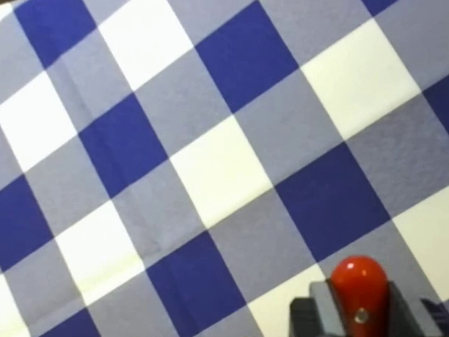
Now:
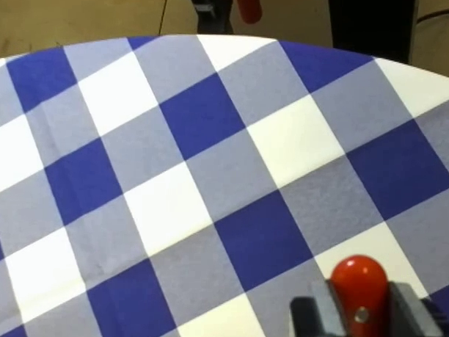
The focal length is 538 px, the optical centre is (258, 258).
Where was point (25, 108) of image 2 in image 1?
[44, 63]
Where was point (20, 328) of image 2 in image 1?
[84, 311]
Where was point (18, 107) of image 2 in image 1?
[37, 63]
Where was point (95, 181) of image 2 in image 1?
[135, 146]
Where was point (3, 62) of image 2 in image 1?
[10, 9]
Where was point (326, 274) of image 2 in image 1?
[406, 238]
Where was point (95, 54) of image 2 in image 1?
out of view
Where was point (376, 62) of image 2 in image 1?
out of view
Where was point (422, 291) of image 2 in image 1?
out of view
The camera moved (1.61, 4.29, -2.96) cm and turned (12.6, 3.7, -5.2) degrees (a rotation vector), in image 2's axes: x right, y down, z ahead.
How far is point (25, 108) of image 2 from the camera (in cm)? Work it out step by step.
Same point in image 1: (44, 63)
Lens distortion: small
Corrected for the turn = (44, 63) rotated by (-12.6, -3.7, 5.2) degrees = (29, 166)
Shift in y = 166 - 108 = 58 px
Pixels from centre = 166 - 258 = -92 px
Depth = (focal length * move down - pixels from centre * move ahead) / shift = (538 * 4.29 - (-92) * (-2.96)) / 58 = (2308.02 - 272.32) / 58 = 2035.7 / 58 = 35.1 cm
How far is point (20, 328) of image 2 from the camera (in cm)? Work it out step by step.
Same point in image 1: (84, 311)
Lens distortion: small
Corrected for the turn = (84, 311) rotated by (-12.6, -3.7, 5.2) degrees = (26, 419)
Shift in y = 419 - 328 = 91 px
Pixels from centre = 419 - 258 = 161 px
Depth = (focal length * move down - pixels from centre * move ahead) / shift = (538 * 4.29 - 161 * (-2.96)) / 91 = (2308.02 - (-476.56)) / 91 = 2784.58 / 91 = 30.6 cm
